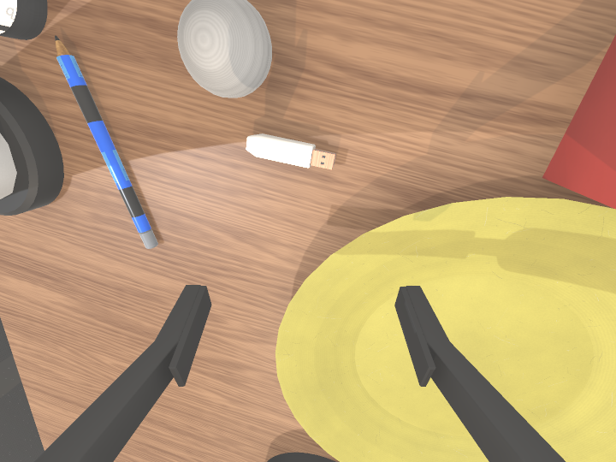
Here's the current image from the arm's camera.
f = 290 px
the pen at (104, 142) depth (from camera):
172 millimeters
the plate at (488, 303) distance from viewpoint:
169 millimeters
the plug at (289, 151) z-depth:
149 millimeters
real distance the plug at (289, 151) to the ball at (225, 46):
54 millimeters
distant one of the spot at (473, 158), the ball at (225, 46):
The spot at (473, 158)
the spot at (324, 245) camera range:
179 millimeters
